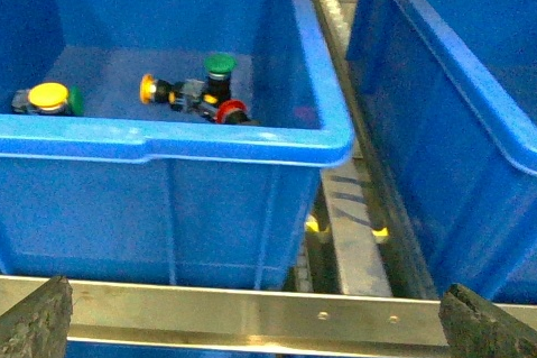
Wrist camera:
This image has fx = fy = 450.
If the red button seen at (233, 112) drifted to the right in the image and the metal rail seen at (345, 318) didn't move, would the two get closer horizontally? yes
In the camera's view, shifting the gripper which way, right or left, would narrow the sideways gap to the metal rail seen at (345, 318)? right
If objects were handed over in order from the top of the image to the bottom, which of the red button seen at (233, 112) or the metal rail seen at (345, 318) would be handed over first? the red button
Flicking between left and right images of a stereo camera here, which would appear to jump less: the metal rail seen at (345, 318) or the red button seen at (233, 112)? the red button
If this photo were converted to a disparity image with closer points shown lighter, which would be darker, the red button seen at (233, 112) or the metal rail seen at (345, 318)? the red button
